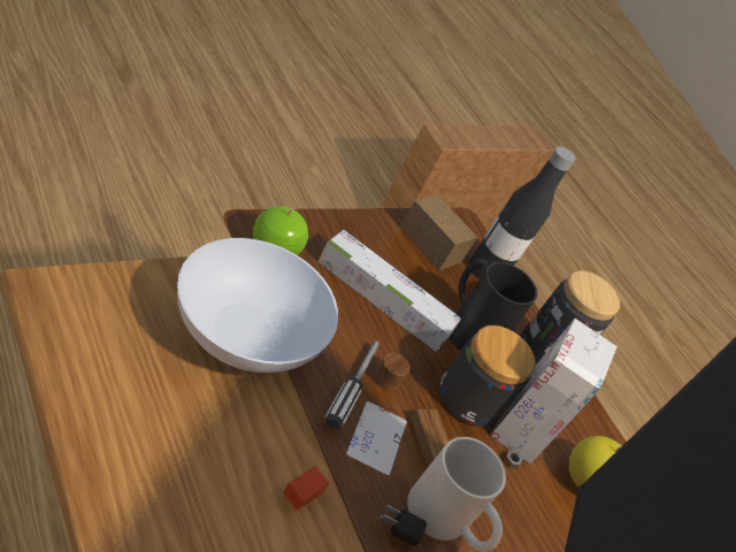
Checking: how far is the box at <438, 231> from my camera right now?
Around 1.215 m.

Of the two, the screwdriver at <349, 395> and the bottle at <523, 214>, which one is farther back?
The bottle is deeper.

Which lies at the greater depth: the point at <579, 297> or the point at <54, 162>?
It would be the point at <54, 162>.

